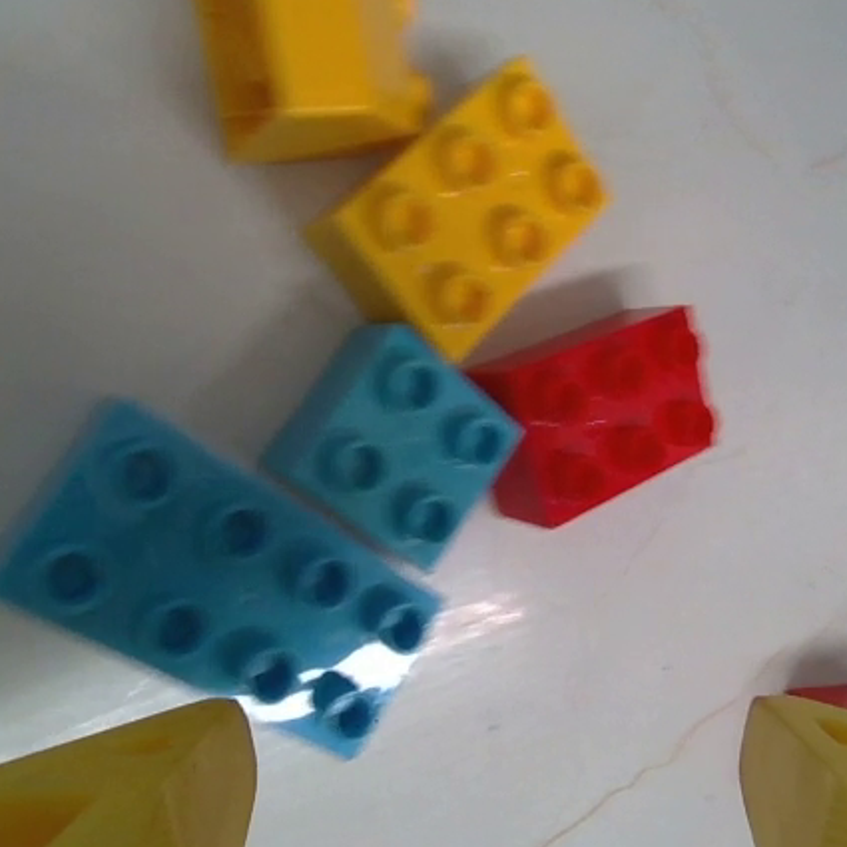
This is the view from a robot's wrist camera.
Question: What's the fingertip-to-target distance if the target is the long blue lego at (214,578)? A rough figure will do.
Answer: 2 inches

